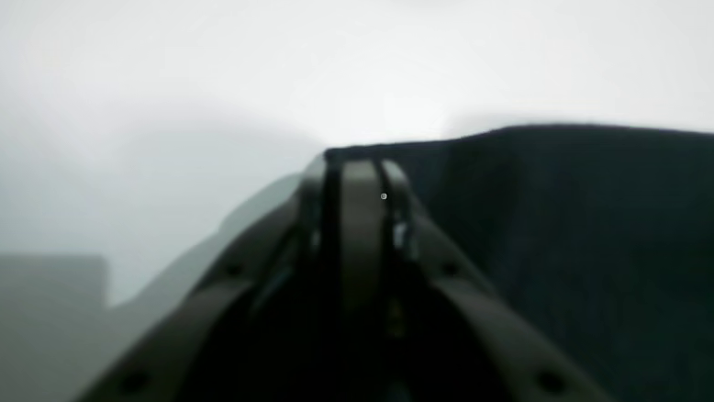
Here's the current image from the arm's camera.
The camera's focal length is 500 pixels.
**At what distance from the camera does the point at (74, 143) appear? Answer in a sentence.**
Its depth is about 0.115 m.

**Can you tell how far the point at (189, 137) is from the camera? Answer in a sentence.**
It's about 0.119 m away.

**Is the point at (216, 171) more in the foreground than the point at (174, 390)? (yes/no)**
No.

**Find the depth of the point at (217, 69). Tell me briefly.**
About 0.120 m.

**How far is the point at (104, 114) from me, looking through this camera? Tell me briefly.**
Maybe 0.116 m.

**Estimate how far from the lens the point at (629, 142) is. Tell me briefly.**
Depth: 0.133 m.

